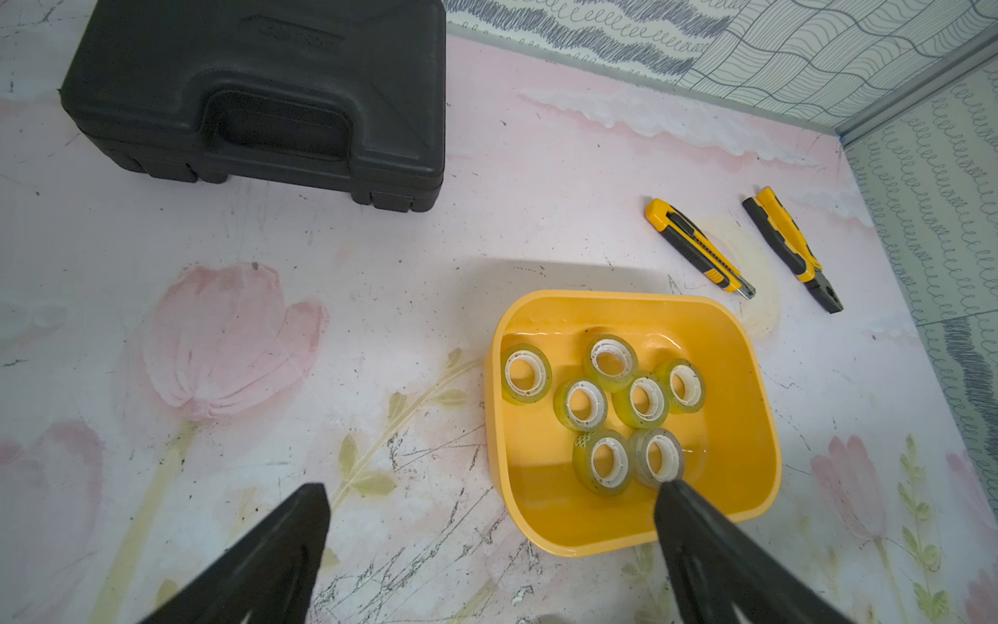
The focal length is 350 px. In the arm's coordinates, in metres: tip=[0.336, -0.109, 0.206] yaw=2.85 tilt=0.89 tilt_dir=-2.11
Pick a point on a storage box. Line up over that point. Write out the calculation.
Storage box: at (757, 432)
Spot straight below the gripper: (422, 472)
Offset right in the picture ≈ 0.276 m
Offset up in the picture ≈ 0.026 m
Picture right, in the arm's axes = (cos(yaw), sin(yaw)) = (cos(2.85), sin(2.85)) = (-0.958, 0.287)
Picture up, in the arm's axes = (-sin(yaw), cos(yaw)) = (-0.287, -0.958)
Move = offset right * picture right + offset up * picture up = 0.276 * (-0.958, 0.287) + 0.026 * (-0.287, -0.958) = (-0.272, 0.054) m
Goal = tip + move = (0.336, -0.109) + (-0.272, 0.054) = (0.064, -0.055) m
Length of the move = sqrt((-0.272)^2 + 0.054^2) = 0.277 m
Lined up already (within 0.02 m)? 0.277 >= 0.02, so no
